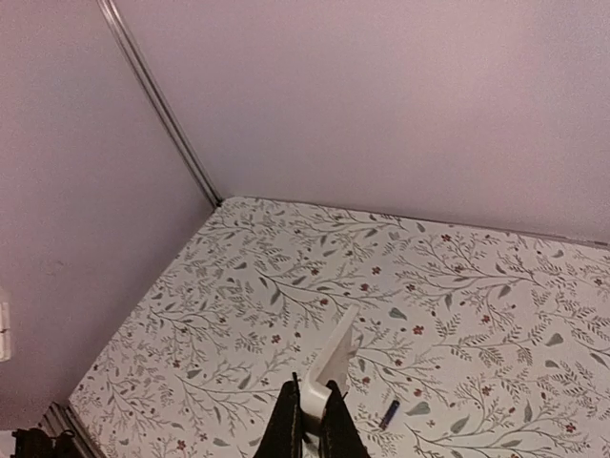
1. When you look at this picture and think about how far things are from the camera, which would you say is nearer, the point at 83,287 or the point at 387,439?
The point at 387,439.
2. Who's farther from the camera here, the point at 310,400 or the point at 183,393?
The point at 183,393.
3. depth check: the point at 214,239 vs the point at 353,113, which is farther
The point at 214,239.
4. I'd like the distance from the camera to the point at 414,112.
48.4 cm.
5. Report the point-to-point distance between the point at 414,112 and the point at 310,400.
49.6 cm.
